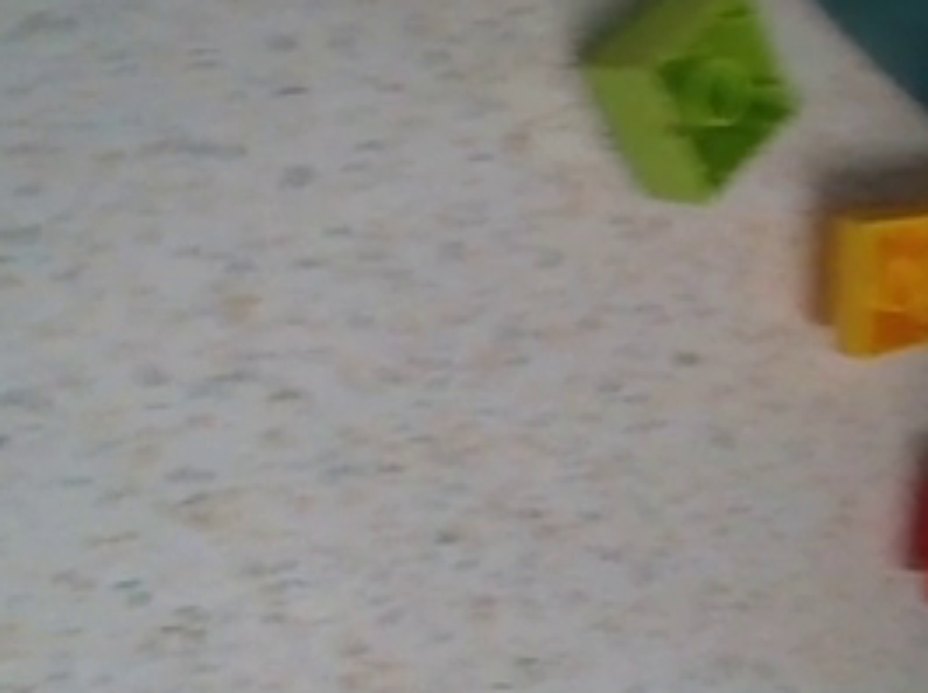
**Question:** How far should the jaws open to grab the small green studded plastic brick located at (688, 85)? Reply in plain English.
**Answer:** 3.6 cm wide.

